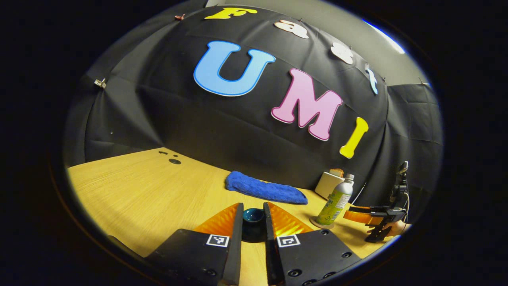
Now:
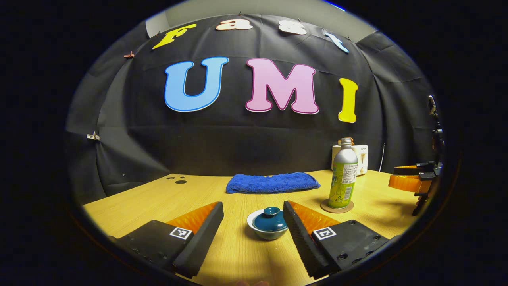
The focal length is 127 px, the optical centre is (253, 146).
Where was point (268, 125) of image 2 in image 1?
[282, 136]
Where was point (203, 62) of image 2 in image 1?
[250, 51]
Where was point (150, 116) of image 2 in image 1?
[169, 81]
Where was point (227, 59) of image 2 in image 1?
[274, 59]
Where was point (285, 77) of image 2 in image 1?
[316, 98]
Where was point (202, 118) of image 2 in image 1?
[223, 105]
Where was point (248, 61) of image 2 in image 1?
[292, 69]
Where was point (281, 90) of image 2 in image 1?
[308, 109]
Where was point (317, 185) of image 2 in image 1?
[306, 202]
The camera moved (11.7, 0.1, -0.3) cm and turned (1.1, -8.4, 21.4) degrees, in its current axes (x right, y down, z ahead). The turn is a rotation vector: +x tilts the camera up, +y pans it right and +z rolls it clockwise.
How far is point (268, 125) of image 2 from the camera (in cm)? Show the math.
In image 1: (282, 136)
Lens distortion: small
Without the rotation = (282, 136) rotated by (-1.1, 8.4, -21.4) degrees = (296, 124)
Disparity in x = 296 - 268 = 28 px
Pixels from centre = 296 - 253 = 43 px
Depth = (focal length * move right - pixels from centre * move ahead) / disparity = (127 * 11.7 - 43 * (-0.3)) / 28 = (1485.9 - (-12.9)) / 28 = 1498.8 / 28 = 53.5 cm
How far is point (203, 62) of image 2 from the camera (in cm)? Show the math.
In image 1: (250, 51)
Lens distortion: too large to triangulate
Estimated depth: about 46.3 cm
